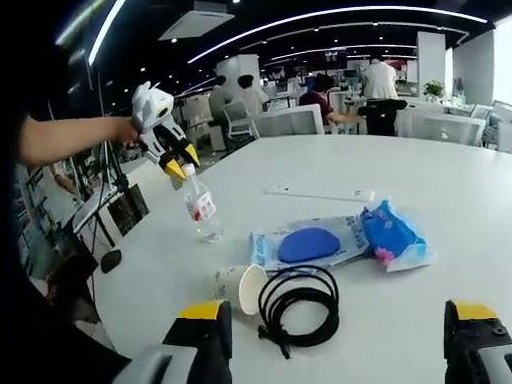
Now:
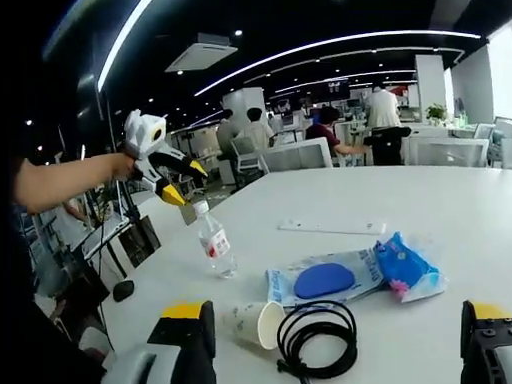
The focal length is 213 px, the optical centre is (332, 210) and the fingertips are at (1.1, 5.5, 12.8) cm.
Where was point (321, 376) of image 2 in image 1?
[302, 344]
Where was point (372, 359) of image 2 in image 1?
[354, 327]
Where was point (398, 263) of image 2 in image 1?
[385, 231]
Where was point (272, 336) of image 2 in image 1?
[253, 301]
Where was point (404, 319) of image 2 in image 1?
[388, 288]
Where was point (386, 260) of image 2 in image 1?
[373, 227]
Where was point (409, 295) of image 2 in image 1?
[394, 265]
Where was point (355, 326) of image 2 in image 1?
[338, 293]
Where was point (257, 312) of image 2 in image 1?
[239, 275]
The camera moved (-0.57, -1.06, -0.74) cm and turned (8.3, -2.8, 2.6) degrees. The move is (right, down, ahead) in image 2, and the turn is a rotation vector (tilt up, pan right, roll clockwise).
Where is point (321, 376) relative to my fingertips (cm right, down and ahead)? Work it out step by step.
Same point in image 1: (302, 344)
Lens distortion: too large to triangulate
Depth ≈ 22.2 cm
Right of the camera ≈ -1.5 cm
Down from the camera ≈ 22.4 cm
From the fingertips = (right, down, depth) - fingertips = (-1.5, 22.4, 22.2) - (1.1, 5.5, 12.8) = (-2.6, 16.9, 9.4) cm
Between the fingers? no
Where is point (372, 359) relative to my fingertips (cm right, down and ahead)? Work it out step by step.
Same point in image 1: (354, 327)
Lens distortion: too large to triangulate
Depth ≈ 24.1 cm
Right of the camera ≈ 5.6 cm
Down from the camera ≈ 20.9 cm
From the fingertips = (right, down, depth) - fingertips = (5.6, 20.9, 24.1) - (1.1, 5.5, 12.8) = (4.5, 15.4, 11.3) cm
Between the fingers? no
